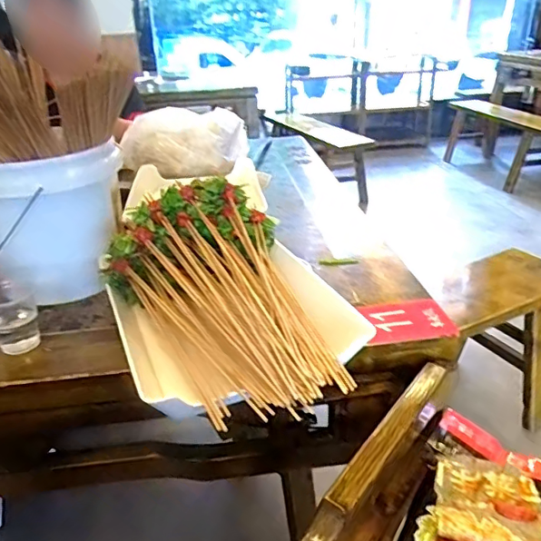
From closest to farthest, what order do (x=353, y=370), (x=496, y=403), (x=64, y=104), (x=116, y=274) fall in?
(x=64, y=104), (x=353, y=370), (x=116, y=274), (x=496, y=403)

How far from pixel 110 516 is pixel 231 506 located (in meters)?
0.409

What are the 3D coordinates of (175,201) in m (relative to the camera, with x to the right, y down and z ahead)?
(-0.117, -0.086, 0.628)

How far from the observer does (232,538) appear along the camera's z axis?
3.710 ft

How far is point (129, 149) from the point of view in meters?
1.282

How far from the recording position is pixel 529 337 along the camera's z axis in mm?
1345

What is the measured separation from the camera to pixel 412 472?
1.841ft

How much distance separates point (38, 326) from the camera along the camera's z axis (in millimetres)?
664

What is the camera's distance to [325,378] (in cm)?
48.4

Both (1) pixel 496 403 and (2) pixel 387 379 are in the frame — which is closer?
(2) pixel 387 379

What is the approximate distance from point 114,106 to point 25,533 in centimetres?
124.8

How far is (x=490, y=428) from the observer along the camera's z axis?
1461 mm

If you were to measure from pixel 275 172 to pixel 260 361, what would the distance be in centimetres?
78.0

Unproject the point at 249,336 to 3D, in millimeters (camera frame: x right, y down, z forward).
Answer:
(-21, 66, 510)

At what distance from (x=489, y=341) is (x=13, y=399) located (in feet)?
4.015

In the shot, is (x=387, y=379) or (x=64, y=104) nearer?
(x=64, y=104)

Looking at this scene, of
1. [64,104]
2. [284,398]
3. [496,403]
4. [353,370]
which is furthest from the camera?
[496,403]

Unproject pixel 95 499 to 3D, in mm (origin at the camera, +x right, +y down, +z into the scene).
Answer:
(-484, 635, 1410)

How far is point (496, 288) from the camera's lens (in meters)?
1.267

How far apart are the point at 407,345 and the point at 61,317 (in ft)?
1.524

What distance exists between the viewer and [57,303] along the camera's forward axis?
0.734 metres

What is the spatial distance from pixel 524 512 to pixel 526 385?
1027mm
